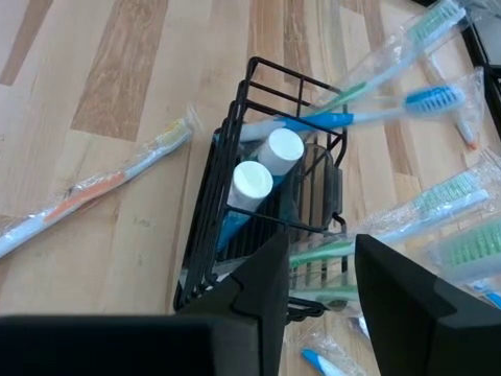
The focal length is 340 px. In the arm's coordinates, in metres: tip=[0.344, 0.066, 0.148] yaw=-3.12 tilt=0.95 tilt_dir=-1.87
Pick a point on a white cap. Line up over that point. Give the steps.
White cap: pixel (282, 149)
Where the gripper would land: (214, 320)
Error right in the picture ≈ 0.008 m
Error up in the picture ≈ 0.080 m
Picture right, in the arm's axes = (cos(yaw), sin(yaw)) = (cos(-3.12), sin(-3.12)) = (-1.000, -0.022)
Picture up, in the arm's axes = (-sin(yaw), cos(yaw)) = (0.022, -1.000)
Move = error right × picture right + error up × picture up = 0.008 × (-1.000, -0.022) + 0.080 × (0.022, -1.000) = (-0.006, -0.080) m
Goal = tip + move = (0.344, 0.066) + (-0.006, -0.080) = (0.338, -0.014) m
Length of the move = √((-0.006)² + (-0.080)²) = 0.080 m
Already lined up (within 0.02 m)? 0.080 ≥ 0.02, so no
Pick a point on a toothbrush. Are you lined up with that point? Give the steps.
Toothbrush: pixel (96, 186)
Where the gripper would land: (214, 320)
Error right in the picture ≈ -0.096 m
Error up in the picture ≈ 0.083 m
Picture right, in the arm's axes = (cos(yaw), sin(yaw)) = (cos(-3.12), sin(-3.12)) = (-1.000, -0.022)
Picture up, in the arm's axes = (-sin(yaw), cos(yaw)) = (0.022, -1.000)
Move = error right × picture right + error up × picture up = -0.096 × (-1.000, -0.022) + 0.083 × (0.022, -1.000) = (0.098, -0.081) m
Goal = tip + move = (0.344, 0.066) + (0.098, -0.081) = (0.442, -0.015) m
Length of the move = √(0.098² + (-0.081)²) = 0.127 m
Lined up (within 0.02 m)? 0.127 ≥ 0.02, so no
